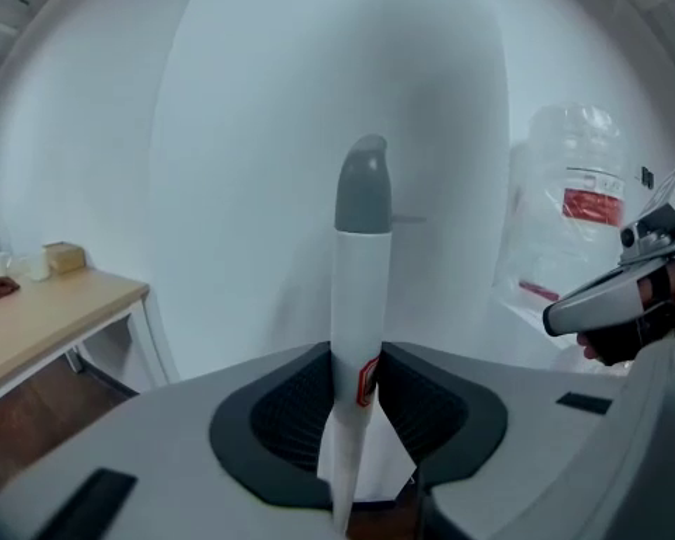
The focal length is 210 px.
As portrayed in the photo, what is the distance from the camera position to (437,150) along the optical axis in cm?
22.0

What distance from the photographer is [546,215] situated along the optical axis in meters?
0.307

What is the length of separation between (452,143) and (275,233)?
25.7 centimetres

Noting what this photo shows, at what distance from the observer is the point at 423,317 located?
296mm

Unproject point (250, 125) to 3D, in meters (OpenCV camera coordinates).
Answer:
(-0.114, -0.177, 0.220)

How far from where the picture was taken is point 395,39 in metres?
0.171

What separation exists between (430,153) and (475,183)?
0.075 metres

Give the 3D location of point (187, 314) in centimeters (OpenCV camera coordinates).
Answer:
(-24.4, 7.9, 31.4)

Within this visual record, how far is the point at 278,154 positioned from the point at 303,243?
115mm

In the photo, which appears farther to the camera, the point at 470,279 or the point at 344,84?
the point at 470,279

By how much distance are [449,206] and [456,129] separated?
10.4cm

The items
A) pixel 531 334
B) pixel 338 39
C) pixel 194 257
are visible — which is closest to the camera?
pixel 338 39

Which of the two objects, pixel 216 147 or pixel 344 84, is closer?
pixel 344 84

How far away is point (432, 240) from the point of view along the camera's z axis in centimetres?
25.8

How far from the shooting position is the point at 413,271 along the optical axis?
273 mm

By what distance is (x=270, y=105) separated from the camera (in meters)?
0.211

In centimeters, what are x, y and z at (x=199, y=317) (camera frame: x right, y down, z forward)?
(-21.9, 8.1, 31.3)

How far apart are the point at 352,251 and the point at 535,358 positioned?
492mm

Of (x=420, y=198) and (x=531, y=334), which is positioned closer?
(x=420, y=198)

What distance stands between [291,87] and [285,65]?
0.118 feet

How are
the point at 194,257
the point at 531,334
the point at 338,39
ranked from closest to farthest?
the point at 338,39 → the point at 194,257 → the point at 531,334

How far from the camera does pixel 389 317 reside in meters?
0.297

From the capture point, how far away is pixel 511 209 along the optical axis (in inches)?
16.81
